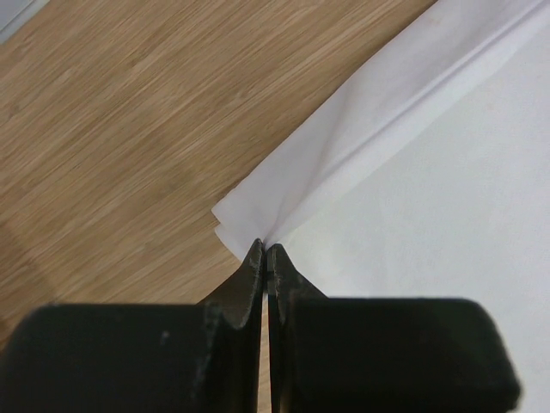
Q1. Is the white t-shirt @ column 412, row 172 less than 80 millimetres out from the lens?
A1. no

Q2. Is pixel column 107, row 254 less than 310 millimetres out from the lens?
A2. yes

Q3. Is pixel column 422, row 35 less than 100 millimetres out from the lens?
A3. no

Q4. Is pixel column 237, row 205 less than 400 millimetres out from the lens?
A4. yes

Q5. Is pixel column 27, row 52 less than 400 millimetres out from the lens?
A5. yes

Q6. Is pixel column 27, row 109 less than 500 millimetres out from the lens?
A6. yes

